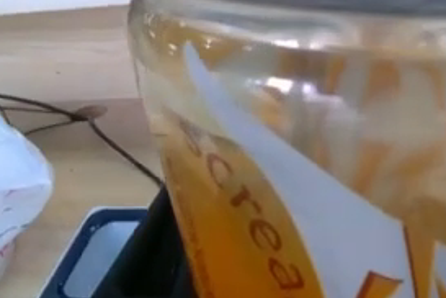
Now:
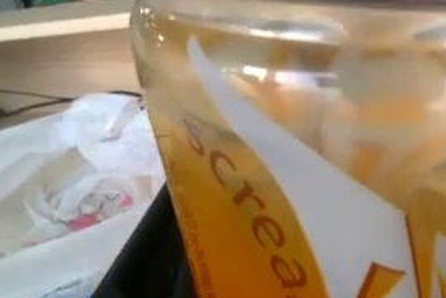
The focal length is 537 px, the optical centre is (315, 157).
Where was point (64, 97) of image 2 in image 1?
out of view
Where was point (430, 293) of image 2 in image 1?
moved
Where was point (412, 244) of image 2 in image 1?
moved
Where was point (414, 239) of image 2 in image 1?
moved
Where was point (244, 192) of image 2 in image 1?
moved
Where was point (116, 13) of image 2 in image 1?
out of view
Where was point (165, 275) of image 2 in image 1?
on the gripper
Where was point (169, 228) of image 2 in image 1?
on the gripper
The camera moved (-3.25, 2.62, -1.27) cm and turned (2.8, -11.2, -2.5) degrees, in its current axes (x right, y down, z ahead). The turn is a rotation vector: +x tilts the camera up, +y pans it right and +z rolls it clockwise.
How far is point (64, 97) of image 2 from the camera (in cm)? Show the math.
Same point in image 1: out of view, so can't triangulate
Estimated depth ≈ 90.6 cm
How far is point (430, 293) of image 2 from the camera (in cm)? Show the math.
Same point in image 1: it moved, so can't triangulate
Estimated depth ≈ 7.1 cm
